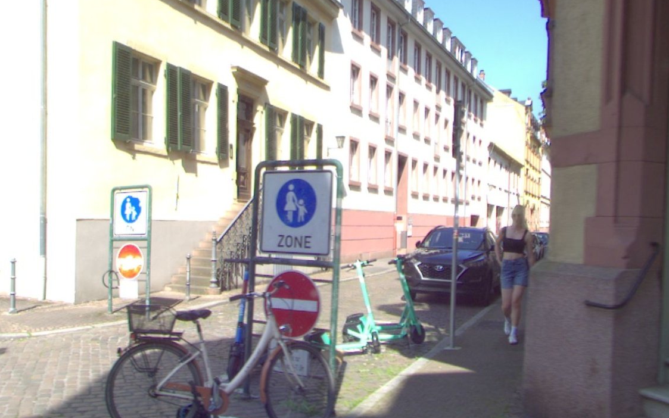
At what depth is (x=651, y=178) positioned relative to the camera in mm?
3683

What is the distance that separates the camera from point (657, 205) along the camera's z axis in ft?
12.1

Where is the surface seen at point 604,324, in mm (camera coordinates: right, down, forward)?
(1615, 674, 3601)

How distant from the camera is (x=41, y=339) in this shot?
812cm

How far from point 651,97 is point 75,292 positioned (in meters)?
9.75

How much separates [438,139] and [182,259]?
24173 millimetres

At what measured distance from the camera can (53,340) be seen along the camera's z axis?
316 inches

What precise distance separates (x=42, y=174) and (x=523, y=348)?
8.77 m

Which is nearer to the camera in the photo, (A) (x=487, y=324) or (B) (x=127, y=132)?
(A) (x=487, y=324)

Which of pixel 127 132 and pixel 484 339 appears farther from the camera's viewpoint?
pixel 127 132

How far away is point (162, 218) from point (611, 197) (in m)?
10.6

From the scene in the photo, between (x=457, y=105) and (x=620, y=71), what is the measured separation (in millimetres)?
3936

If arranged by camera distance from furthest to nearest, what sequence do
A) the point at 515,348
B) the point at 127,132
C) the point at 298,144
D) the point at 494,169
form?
the point at 494,169, the point at 298,144, the point at 127,132, the point at 515,348

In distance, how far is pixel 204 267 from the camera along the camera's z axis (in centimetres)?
1329

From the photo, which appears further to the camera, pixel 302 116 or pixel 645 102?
pixel 302 116

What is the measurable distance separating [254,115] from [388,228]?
12.3 m

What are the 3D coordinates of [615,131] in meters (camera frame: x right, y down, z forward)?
(1.71, -0.45, 3.73)

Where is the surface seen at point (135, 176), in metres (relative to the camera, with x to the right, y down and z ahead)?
(-4.14, -0.64, 11.94)

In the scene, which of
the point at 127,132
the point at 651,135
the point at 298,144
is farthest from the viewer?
the point at 298,144

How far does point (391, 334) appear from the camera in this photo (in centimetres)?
822

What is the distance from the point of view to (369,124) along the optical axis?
25374 mm

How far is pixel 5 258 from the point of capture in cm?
1119

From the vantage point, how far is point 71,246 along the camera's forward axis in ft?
34.5
